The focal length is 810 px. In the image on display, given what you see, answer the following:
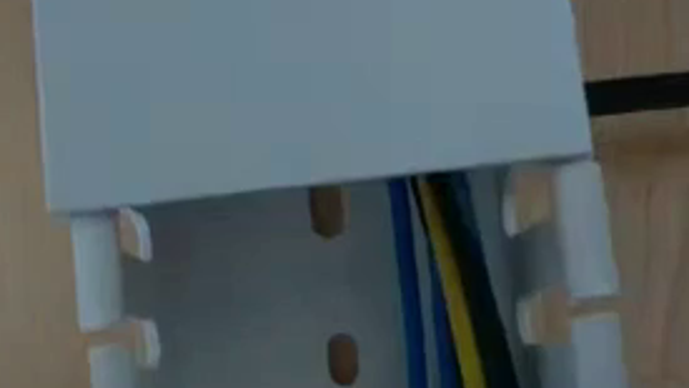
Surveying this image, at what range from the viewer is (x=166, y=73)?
0.08 meters

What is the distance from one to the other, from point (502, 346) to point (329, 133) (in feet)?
0.12

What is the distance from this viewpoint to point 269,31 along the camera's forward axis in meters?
0.08

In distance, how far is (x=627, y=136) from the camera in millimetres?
129

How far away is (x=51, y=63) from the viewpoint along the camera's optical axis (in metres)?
0.08

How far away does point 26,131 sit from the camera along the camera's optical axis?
13.4 centimetres

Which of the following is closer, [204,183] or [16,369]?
[204,183]

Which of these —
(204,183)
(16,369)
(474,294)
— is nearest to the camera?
(204,183)

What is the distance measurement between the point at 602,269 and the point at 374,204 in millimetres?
41

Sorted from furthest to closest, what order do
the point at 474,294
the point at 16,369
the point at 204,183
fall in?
the point at 16,369
the point at 474,294
the point at 204,183

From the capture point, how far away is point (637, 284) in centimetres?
12.4

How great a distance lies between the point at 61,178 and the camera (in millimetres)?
77

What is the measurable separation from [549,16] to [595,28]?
53 millimetres

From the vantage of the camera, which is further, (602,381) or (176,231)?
(176,231)

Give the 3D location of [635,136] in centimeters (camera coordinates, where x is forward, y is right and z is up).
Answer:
(12.9, 4.4, 0.8)

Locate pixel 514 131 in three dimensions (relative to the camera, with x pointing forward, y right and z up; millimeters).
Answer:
(80, 16, 6)

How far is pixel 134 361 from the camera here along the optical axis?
3.14 inches

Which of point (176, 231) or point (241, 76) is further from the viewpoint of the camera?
point (176, 231)

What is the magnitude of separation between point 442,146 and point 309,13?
0.02 meters

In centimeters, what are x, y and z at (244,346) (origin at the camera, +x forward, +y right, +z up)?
(11.1, -1.4, -2.1)

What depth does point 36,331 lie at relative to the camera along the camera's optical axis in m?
0.12

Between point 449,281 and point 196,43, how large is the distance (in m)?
0.04
